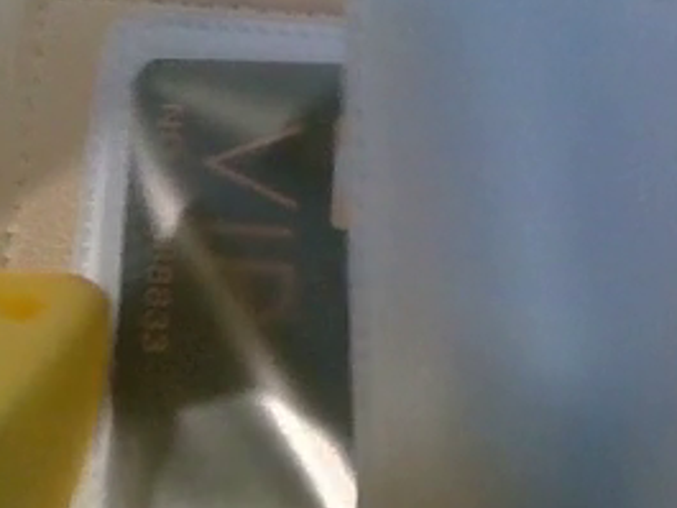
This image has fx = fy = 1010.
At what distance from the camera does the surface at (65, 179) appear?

12.5 centimeters, roughly.

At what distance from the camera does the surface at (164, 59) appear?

It's about 11.4 centimeters away.

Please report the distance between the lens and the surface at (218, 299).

About 10.8 centimeters from the camera.

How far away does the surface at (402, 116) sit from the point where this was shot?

It's about 9.7 centimeters away.

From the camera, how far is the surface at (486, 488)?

About 9.1 centimeters from the camera.

